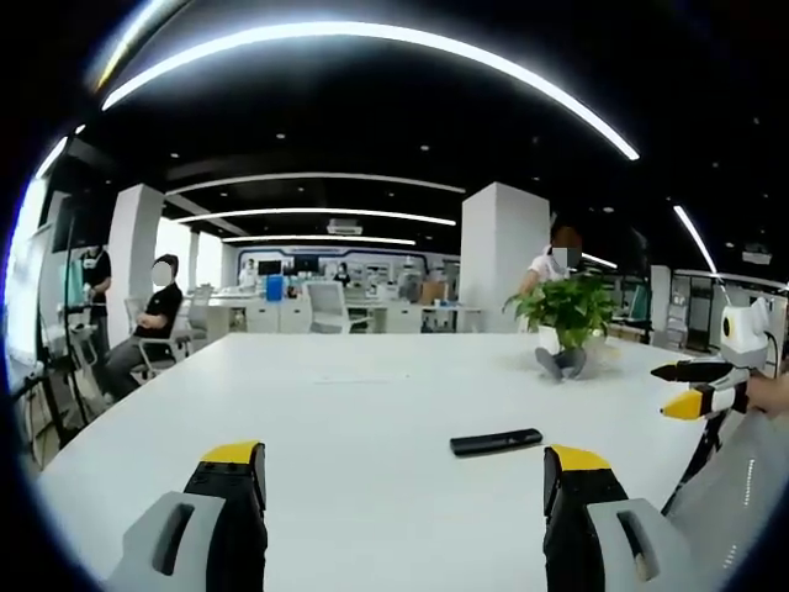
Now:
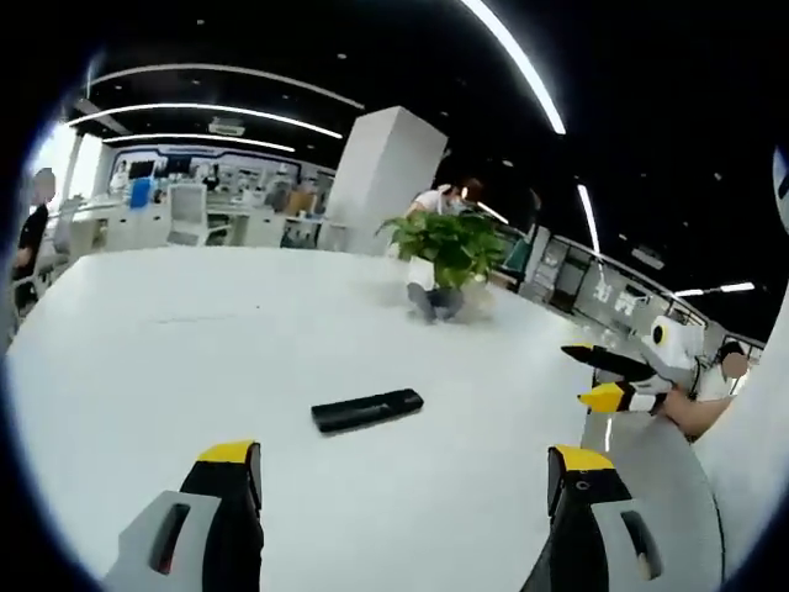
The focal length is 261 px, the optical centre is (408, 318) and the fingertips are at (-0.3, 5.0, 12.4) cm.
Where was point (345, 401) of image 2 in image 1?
[479, 436]
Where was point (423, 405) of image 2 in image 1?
[542, 440]
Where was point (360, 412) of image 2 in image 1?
[490, 443]
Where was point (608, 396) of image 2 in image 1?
[688, 402]
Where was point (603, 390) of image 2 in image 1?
[682, 397]
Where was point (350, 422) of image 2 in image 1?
[481, 449]
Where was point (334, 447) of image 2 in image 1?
[467, 468]
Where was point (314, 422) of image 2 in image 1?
[452, 449]
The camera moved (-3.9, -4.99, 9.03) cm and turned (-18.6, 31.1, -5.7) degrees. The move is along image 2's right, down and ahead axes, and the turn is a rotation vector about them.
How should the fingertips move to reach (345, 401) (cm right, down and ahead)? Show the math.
In image 1: (479, 436)
Lens distortion: too large to triangulate
Depth ~ 30.9 cm
Right of the camera ~ -7.9 cm
Down from the camera ~ 10.4 cm
Offset = (right, down, depth) - fingertips = (-7.9, 10.4, 30.9) - (-0.3, 5.0, 12.4) = (-7.6, 5.4, 18.5) cm
Between the fingers? no
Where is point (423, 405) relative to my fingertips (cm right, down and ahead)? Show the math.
In image 1: (542, 440)
Lens distortion: too large to triangulate
Depth ~ 35.1 cm
Right of the camera ~ 2.1 cm
Down from the camera ~ 12.1 cm
Offset = (right, down, depth) - fingertips = (2.1, 12.1, 35.1) - (-0.3, 5.0, 12.4) = (2.4, 7.1, 22.7) cm
Between the fingers? no
